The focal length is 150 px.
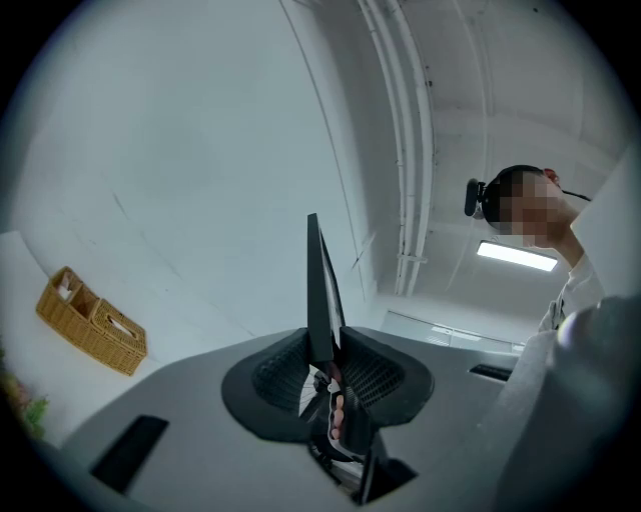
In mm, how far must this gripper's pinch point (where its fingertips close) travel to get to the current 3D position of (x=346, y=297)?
1423

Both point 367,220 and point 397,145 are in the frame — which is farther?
point 367,220

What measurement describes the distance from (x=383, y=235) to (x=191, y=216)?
2235 mm

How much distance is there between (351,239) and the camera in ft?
4.382

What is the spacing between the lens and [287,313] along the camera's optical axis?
83.1 centimetres

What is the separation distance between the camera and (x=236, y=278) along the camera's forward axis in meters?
0.558

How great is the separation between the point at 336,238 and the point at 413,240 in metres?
1.271

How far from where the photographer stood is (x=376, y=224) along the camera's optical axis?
6.048 ft

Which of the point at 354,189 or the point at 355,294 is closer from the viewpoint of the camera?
the point at 354,189

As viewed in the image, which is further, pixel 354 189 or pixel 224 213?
pixel 354 189

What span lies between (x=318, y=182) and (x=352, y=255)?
762 millimetres

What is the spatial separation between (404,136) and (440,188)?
4.750 ft

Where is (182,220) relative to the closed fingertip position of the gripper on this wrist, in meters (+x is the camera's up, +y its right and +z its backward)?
(0.156, -0.439, -0.257)

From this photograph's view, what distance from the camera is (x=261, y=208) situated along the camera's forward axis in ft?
1.967

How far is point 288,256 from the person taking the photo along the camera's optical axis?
77.5 centimetres

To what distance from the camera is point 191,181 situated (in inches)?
14.28

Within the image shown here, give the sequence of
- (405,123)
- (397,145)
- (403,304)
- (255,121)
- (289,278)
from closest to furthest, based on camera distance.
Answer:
(255,121)
(289,278)
(405,123)
(397,145)
(403,304)

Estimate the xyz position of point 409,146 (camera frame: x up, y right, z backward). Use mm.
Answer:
(952, 775, -1064)

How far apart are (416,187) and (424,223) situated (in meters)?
0.397

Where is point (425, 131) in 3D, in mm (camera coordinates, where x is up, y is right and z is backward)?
(1006, 849, -891)

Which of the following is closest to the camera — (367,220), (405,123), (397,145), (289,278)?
(289,278)

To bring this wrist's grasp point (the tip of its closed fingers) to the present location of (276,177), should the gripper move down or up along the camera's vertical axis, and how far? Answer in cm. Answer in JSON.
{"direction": "up", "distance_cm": 39.7}

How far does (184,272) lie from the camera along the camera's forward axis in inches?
15.50

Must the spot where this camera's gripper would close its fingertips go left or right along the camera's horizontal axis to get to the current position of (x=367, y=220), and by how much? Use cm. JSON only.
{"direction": "right", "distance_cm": 48.4}

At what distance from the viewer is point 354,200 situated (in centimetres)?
126.5

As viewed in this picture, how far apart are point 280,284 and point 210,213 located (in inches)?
18.38

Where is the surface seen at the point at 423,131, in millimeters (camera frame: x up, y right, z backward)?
(1010, 837, -901)
